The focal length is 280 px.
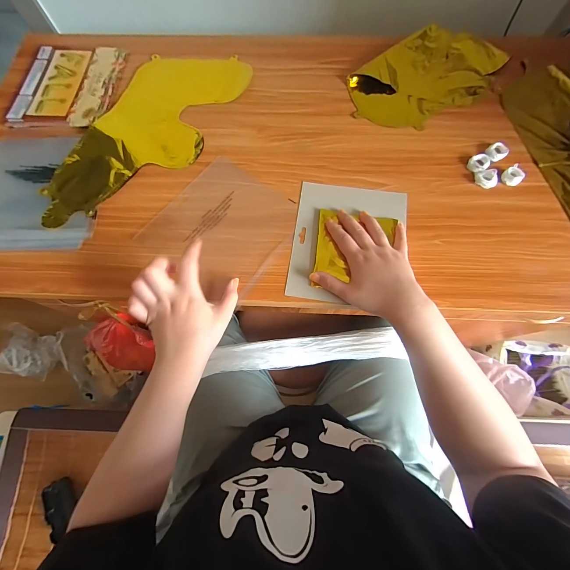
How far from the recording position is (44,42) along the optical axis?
54.6cm

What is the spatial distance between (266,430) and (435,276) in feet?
1.19

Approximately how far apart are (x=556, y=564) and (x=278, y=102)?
655mm

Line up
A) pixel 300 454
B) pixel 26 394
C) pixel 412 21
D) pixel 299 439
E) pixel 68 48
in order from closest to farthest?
pixel 300 454
pixel 299 439
pixel 68 48
pixel 412 21
pixel 26 394

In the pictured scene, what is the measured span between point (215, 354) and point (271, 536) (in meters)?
0.36

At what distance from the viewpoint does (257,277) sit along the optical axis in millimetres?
401

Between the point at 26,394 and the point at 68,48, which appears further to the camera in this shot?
the point at 26,394

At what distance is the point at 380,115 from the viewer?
49.0 centimetres

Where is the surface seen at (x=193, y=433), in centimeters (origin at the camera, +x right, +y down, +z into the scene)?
(-16.1, 26.2, 49.7)

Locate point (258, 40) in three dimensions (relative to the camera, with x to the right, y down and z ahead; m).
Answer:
(-0.055, -0.511, 0.590)

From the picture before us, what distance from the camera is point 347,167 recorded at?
459 millimetres

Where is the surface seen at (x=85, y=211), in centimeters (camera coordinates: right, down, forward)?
(-30.7, -11.2, 43.3)

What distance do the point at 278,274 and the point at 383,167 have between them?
24.8 cm

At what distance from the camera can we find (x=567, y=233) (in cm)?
40.9

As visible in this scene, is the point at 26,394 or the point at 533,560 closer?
the point at 533,560

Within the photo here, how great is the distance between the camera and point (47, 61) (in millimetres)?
532

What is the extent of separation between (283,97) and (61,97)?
0.40 metres

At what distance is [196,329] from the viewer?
0.34m

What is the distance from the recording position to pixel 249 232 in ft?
1.39

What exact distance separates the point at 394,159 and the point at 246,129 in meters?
0.26

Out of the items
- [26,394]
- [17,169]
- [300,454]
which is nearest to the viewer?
[300,454]

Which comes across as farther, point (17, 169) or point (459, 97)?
point (459, 97)

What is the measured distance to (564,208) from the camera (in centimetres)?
41.9
